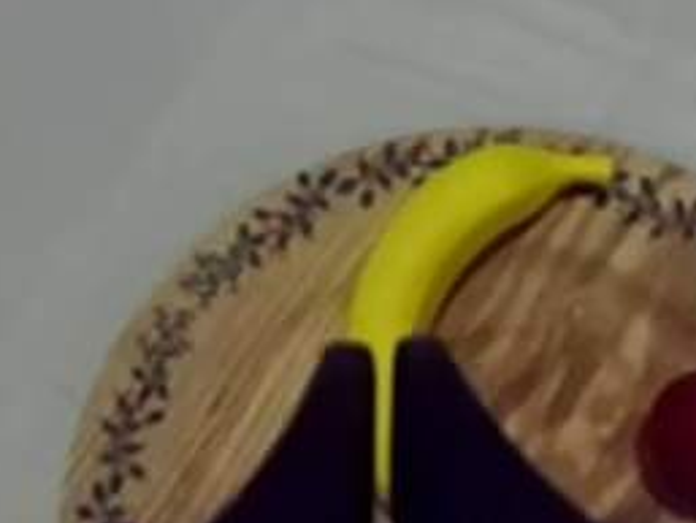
Question: Which is closer to the camera if you compare the spot at pixel (402, 23) and the banana at (440, 226)?
[1] the spot at pixel (402, 23)
[2] the banana at (440, 226)
Answer: [2]

Question: Please verify whether the lens is less than 0.31 m from the spot at pixel (47, 348).
[1] No
[2] Yes
Answer: [1]

Question: Tell me how far into the scene the spot at pixel (356, 318) sits, measured from the camera.
[1] 0.398 m
[2] 0.258 m
[3] 0.613 m
[4] 0.946 m
Answer: [1]

Question: Depth reading at the spot at pixel (169, 196)?
[1] 0.785 m
[2] 0.486 m
Answer: [2]

Question: Compared with the spot at pixel (115, 218), is the spot at pixel (664, 253) farther from the camera?
[1] No
[2] Yes
Answer: [1]

Question: From the camera, how far is the spot at pixel (109, 318)?
[1] 0.925 m
[2] 0.465 m
Answer: [2]

Question: how far is the spot at pixel (664, 253) from the banana at (440, 226) in real life
[1] 0.093 m
[2] 0.054 m
Answer: [1]

